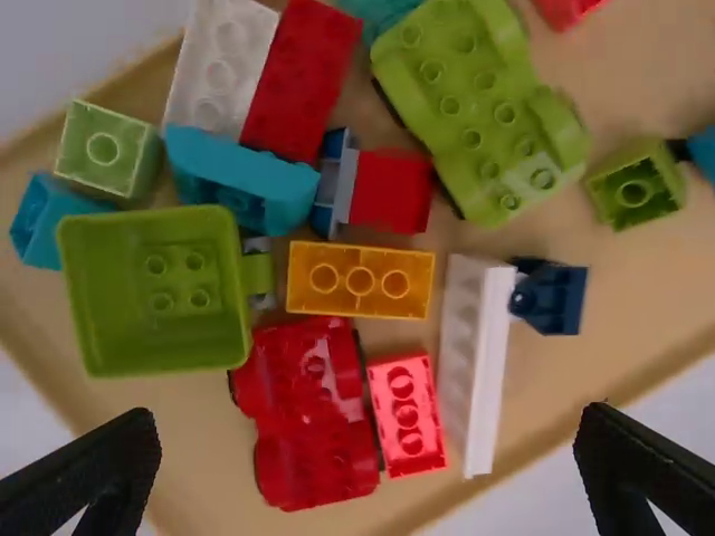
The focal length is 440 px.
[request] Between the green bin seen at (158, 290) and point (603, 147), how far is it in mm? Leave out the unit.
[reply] 218
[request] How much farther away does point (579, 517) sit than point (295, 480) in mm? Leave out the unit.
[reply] 52
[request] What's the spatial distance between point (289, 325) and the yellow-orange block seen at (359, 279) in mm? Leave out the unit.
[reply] 40
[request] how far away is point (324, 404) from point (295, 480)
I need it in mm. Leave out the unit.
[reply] 38
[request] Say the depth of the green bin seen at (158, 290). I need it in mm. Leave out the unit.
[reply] 179
